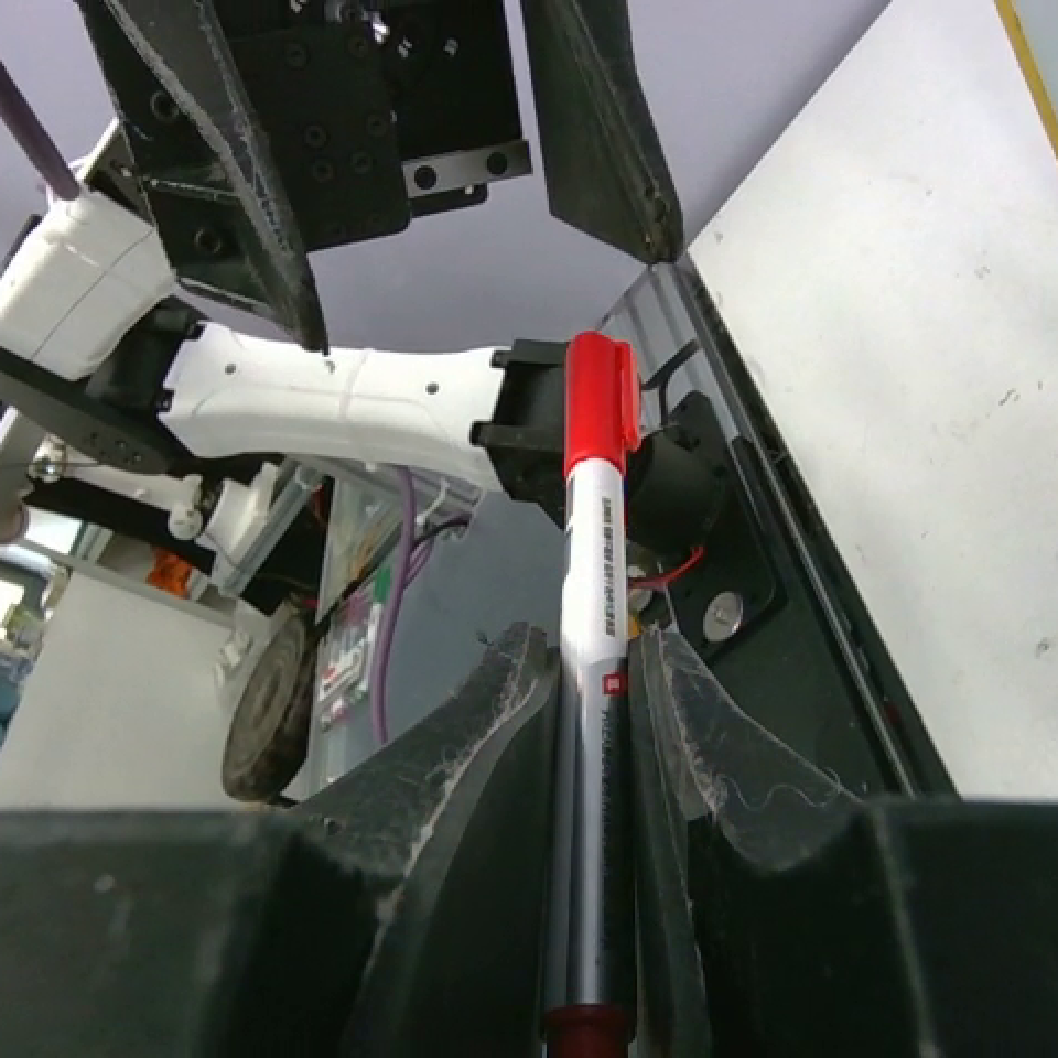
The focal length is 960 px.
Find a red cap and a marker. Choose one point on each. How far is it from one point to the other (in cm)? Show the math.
Red cap: at (602, 375), depth ~ 18.7 cm
Marker: at (589, 871), depth ~ 10.5 cm
Gap in the image plane ~ 6.7 cm
Depth gap = 18.7 - 10.5 = 8.2 cm
Distance = sqrt(gap in the image plane**2 + depth gap**2) = sqrt(6.7**2 + 8.2**2) = 10.6 cm
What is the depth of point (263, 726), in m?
1.57
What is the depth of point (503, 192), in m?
0.73
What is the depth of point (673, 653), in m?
0.12
